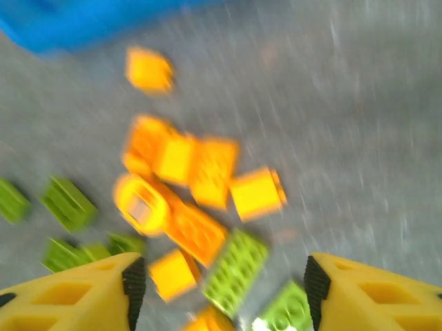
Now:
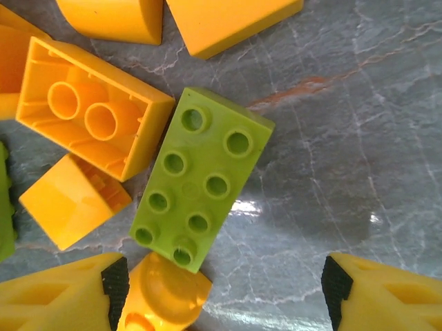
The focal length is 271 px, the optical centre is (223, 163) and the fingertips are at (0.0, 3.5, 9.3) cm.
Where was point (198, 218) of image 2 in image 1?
[236, 287]
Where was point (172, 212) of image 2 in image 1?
[224, 282]
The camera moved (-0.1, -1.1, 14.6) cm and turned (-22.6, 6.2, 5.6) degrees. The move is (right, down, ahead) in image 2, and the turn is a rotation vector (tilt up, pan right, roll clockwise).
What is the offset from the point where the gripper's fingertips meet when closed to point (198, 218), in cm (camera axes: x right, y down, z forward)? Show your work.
In image 1: (236, 287)
Lens distortion: small
With the camera's turn undone = (236, 287) rotated by (22.6, -6.2, -5.6) degrees = (212, 172)
Shift in y = 172 - 218 = -46 px
Pixels from centre = 172 - 163 = 9 px
Depth = (focal length · move down - pixels from centre · move ahead) / shift = (271 · (-1.1) - 9 · 14.6) / (-46) = (-298.1 - 131.4) / (-46) = -429.5 / (-46) = 9.3 cm
Right of the camera = (x - centre x) · depth / focal length = (198 - 223) · 9.3 / 271 = -0.9 cm
Down from the camera = (y - centre y) · depth / focal length = (218 - 163) · 9.3 / 271 = 1.9 cm
From the fingertips = (right, down, depth) - fingertips = (-0.9, 1.9, 9.3) - (0.0, 3.5, 9.3) = (-0.9, -1.6, 0.0) cm
Between the fingers? maybe
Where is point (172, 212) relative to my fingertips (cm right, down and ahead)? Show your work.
In image 1: (224, 282)
Lens distortion: too large to triangulate
Depth ≈ 9.9 cm
Right of the camera = (x - centre x) · depth / focal length = (172 - 223) · 9.9 / 271 = -1.9 cm
Down from the camera = (y - centre y) · depth / focal length = (212 - 163) · 9.9 / 271 = 1.8 cm
From the fingertips = (right, down, depth) - fingertips = (-1.9, 1.8, 9.9) - (0.0, 3.5, 9.3) = (-1.9, -1.7, 0.6) cm
Between the fingers? maybe
